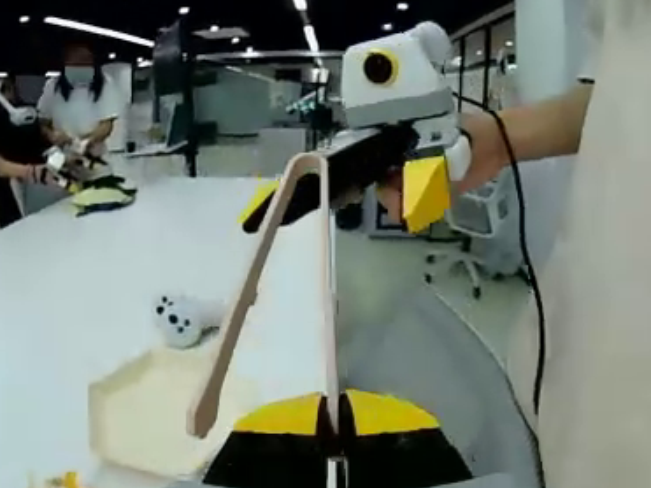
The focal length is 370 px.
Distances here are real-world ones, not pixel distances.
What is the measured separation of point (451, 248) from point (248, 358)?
2.556 m

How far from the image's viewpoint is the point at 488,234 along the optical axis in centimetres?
206.4

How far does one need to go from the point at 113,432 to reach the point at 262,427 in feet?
1.296

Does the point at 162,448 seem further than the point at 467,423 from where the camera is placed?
Yes

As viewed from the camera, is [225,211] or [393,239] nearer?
[225,211]

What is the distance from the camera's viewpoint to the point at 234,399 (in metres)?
0.429

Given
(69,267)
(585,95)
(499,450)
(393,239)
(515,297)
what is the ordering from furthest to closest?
(393,239)
(515,297)
(69,267)
(585,95)
(499,450)

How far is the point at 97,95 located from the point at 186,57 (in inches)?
20.35

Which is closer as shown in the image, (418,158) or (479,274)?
(418,158)

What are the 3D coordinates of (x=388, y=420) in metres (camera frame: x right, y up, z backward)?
(0.017, -0.047, -0.090)

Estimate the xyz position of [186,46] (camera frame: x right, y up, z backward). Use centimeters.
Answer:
(-71.5, 99.8, -161.2)

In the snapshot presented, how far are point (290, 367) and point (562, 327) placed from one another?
381 mm

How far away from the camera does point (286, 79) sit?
5.252 m

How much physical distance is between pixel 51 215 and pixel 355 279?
71.51 inches

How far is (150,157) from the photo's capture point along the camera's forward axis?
178.7cm

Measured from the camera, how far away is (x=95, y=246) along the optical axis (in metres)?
0.877

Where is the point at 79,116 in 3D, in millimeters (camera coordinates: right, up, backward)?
(-1240, 616, -1489)

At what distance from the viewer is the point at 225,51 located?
5151mm

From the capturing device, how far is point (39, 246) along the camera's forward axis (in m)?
0.848

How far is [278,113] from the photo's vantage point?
5362 millimetres

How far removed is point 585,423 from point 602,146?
175 mm

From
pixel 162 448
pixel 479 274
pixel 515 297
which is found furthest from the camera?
pixel 479 274

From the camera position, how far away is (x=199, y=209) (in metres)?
1.229
